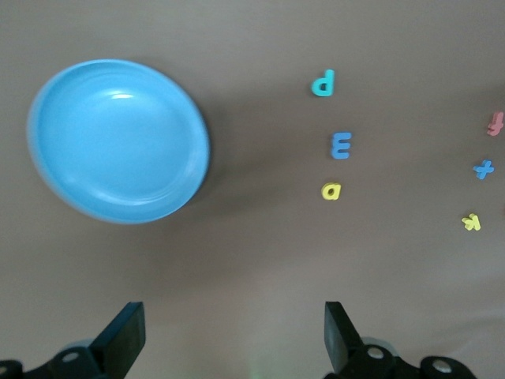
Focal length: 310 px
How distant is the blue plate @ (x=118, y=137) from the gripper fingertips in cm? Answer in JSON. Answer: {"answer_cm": 29.2}
